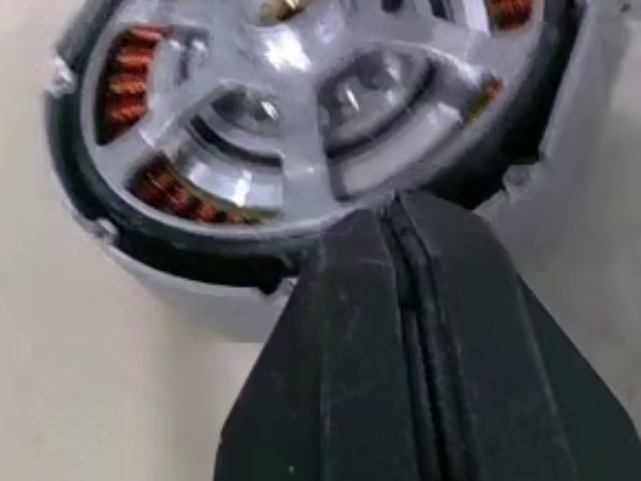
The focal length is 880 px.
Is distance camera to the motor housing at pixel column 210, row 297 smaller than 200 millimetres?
Yes
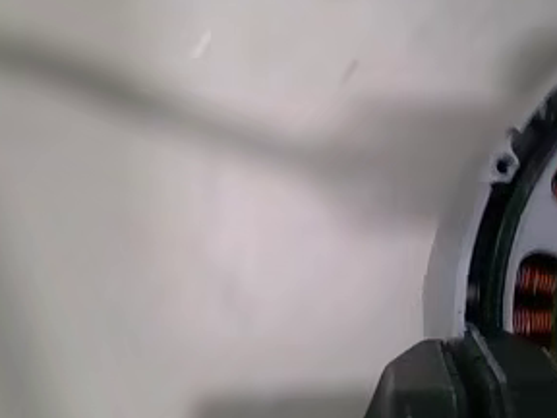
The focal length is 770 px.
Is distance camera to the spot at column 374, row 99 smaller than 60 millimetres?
No
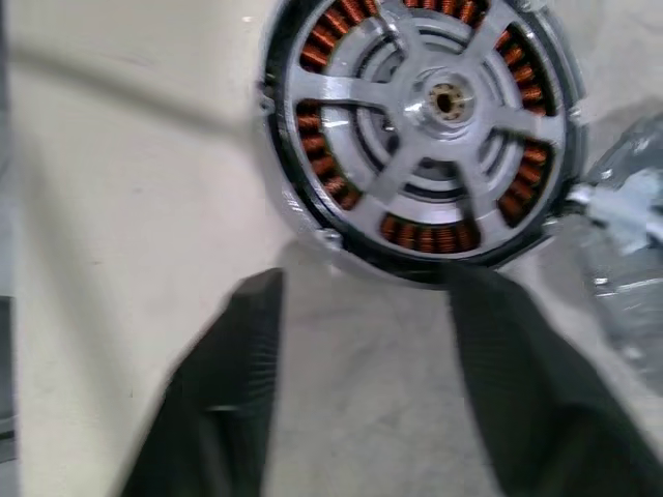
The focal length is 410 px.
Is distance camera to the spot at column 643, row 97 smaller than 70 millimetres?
No
